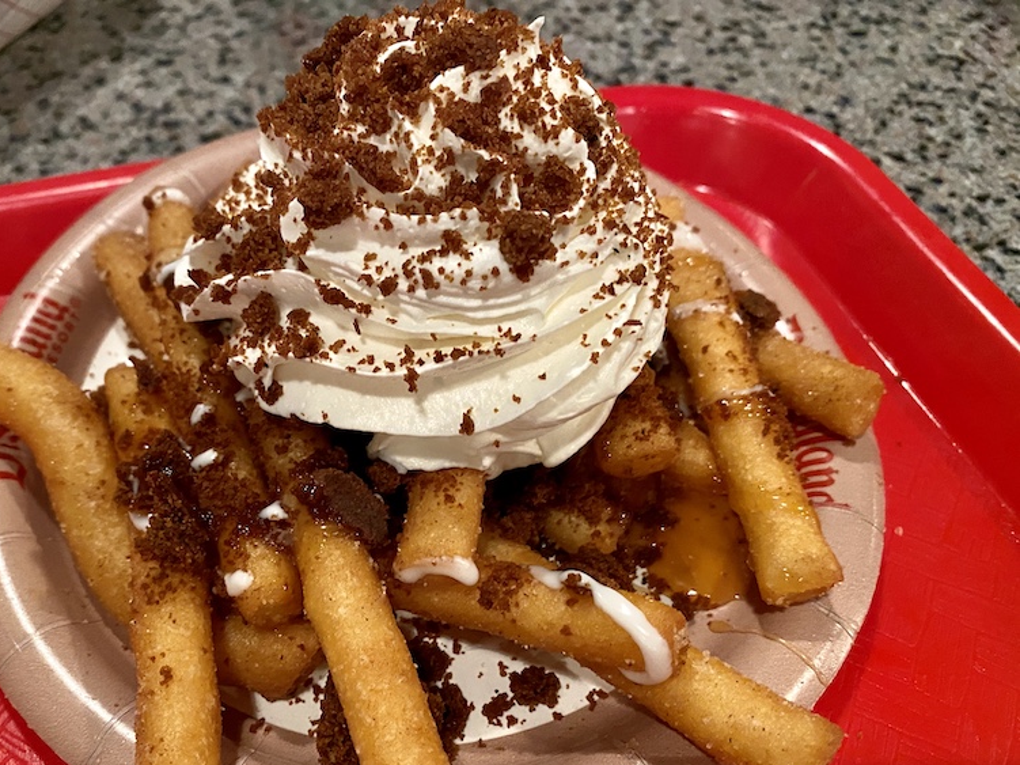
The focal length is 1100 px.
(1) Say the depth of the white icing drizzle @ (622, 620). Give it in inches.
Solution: approximately 9.3 in
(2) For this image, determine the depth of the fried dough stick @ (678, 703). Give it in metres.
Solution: approximately 0.241 m
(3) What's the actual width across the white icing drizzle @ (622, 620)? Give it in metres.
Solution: approximately 0.006 m
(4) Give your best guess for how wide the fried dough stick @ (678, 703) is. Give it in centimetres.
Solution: approximately 1.6 cm
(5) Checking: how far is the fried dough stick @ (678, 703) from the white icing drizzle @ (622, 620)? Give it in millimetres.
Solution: approximately 24 mm
